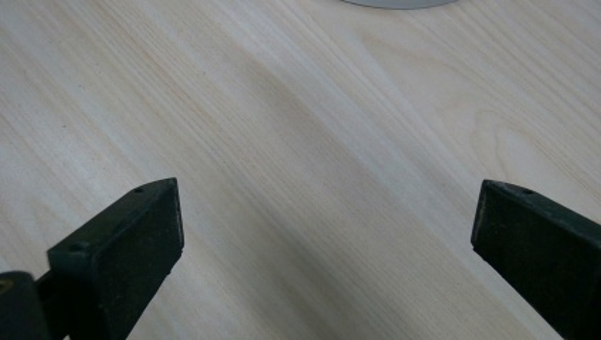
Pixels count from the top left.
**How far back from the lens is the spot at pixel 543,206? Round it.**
approx. 7 centimetres

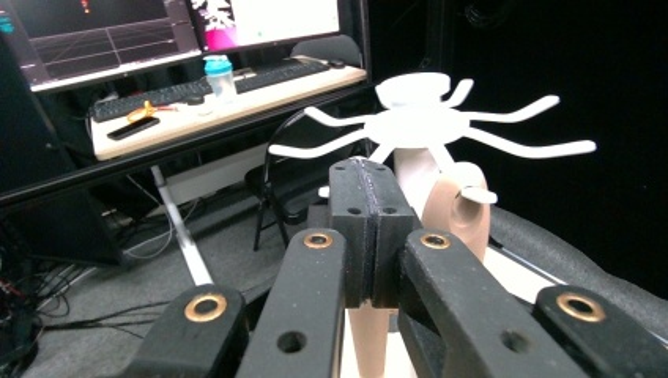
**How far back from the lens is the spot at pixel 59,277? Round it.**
approx. 160 centimetres

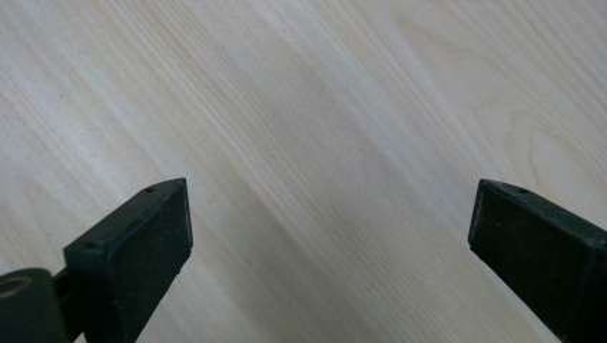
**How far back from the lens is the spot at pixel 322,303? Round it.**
approx. 13 centimetres

